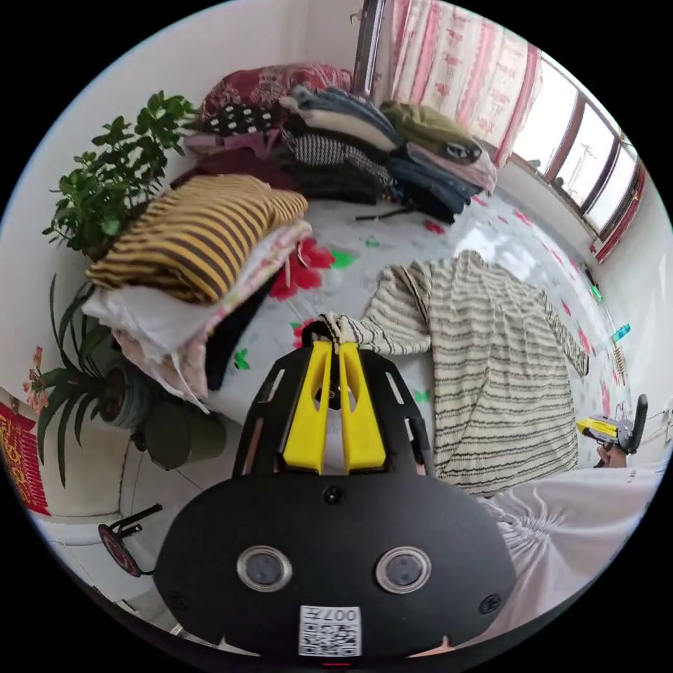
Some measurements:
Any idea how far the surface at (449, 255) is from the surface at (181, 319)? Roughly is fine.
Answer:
72 cm.
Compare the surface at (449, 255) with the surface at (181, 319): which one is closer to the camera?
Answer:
The surface at (181, 319).
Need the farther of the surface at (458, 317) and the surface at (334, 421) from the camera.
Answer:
The surface at (458, 317).
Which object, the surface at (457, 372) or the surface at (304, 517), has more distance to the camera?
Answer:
The surface at (457, 372).
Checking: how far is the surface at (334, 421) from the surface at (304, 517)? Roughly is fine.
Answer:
29 cm.
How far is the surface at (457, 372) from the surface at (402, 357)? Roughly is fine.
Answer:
13 cm.
